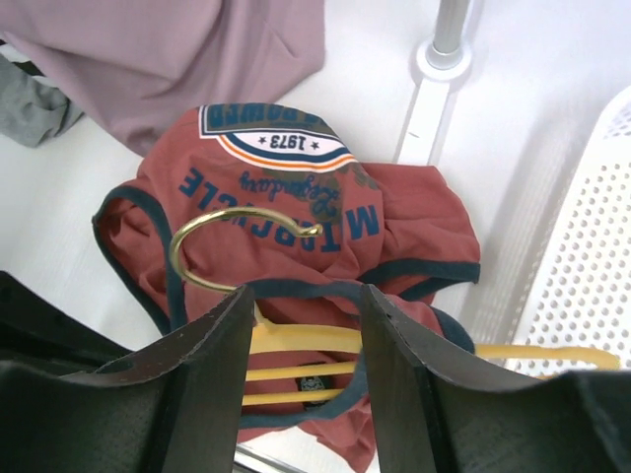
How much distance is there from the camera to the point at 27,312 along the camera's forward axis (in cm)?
19.1

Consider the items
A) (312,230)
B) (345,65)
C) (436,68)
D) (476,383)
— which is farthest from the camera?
(345,65)

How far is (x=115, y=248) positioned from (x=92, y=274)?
5.4 cm

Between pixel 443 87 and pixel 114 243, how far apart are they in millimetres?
377

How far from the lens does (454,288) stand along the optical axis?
377 millimetres

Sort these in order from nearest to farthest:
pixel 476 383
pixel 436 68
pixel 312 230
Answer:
pixel 476 383, pixel 312 230, pixel 436 68

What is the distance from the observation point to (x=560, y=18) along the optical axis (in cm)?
41.0

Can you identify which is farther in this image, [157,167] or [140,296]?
[140,296]

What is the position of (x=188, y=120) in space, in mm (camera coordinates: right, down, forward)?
(-122, -115, 372)

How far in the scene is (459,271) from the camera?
13.26 inches

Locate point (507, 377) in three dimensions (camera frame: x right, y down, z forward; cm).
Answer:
(3.3, 2.4, 6.7)

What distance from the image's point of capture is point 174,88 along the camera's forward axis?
405mm

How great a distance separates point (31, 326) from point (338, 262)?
21.9 centimetres

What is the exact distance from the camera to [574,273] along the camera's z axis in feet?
1.188

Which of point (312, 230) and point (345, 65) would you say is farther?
point (345, 65)

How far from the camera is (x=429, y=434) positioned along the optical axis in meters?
0.064

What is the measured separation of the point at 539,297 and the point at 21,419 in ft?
1.040

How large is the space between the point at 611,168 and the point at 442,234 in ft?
0.633

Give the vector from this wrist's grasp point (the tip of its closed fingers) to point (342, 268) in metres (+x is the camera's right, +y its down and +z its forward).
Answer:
(0.027, 0.005, 0.185)

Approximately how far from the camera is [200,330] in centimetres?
9.7

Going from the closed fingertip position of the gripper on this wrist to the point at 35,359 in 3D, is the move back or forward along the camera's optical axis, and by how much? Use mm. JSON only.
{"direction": "forward", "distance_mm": 45}

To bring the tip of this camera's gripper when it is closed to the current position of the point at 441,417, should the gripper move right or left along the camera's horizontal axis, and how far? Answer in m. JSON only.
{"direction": "right", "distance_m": 0.023}

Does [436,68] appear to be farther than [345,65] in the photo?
No

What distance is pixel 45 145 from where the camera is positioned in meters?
0.462

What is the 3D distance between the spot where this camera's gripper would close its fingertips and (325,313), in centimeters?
17.3

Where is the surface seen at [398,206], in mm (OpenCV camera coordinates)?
(77, -31, 358)

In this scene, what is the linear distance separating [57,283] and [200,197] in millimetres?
211
